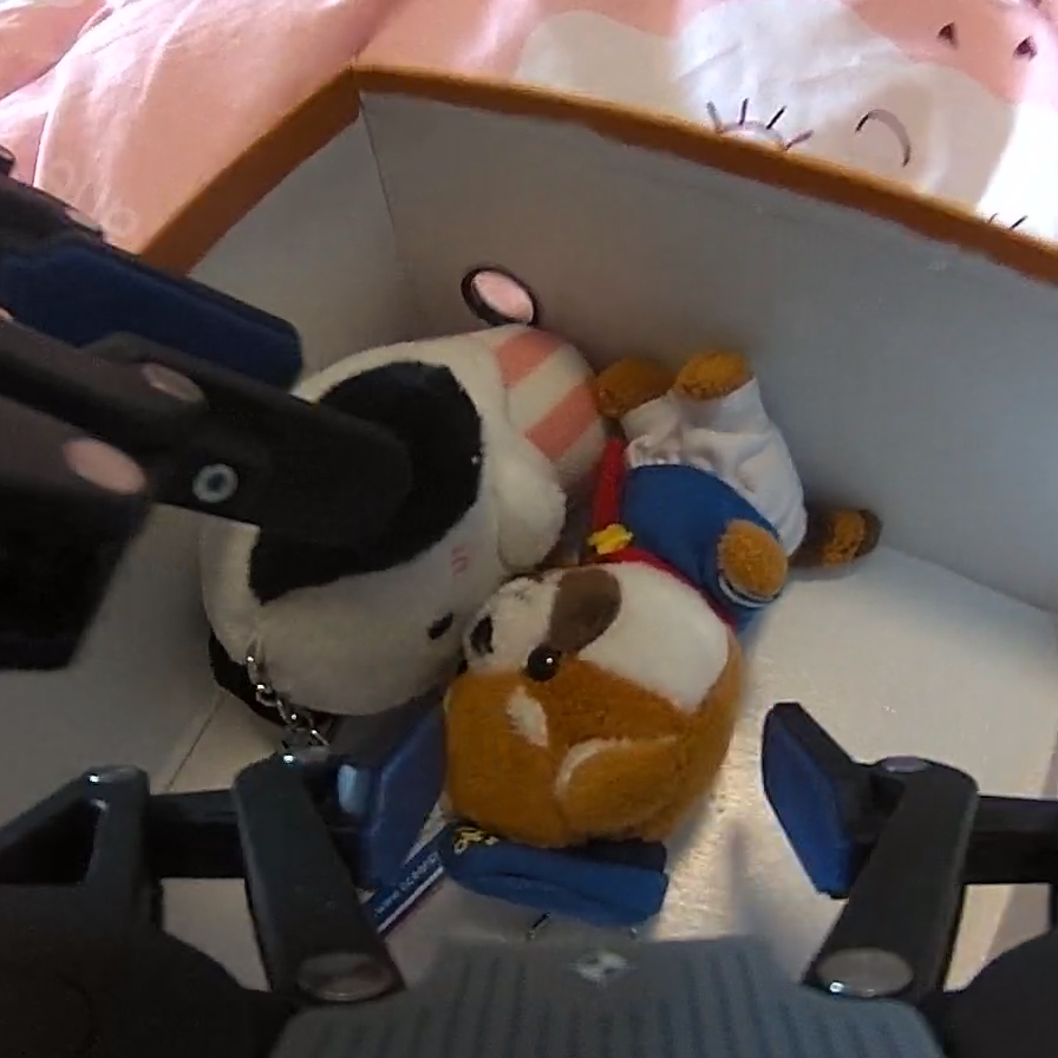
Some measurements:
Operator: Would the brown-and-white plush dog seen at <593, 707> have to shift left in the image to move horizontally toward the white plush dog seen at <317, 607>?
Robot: yes
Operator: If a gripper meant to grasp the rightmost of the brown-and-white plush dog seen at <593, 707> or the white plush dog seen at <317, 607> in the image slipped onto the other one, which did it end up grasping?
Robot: the white plush dog
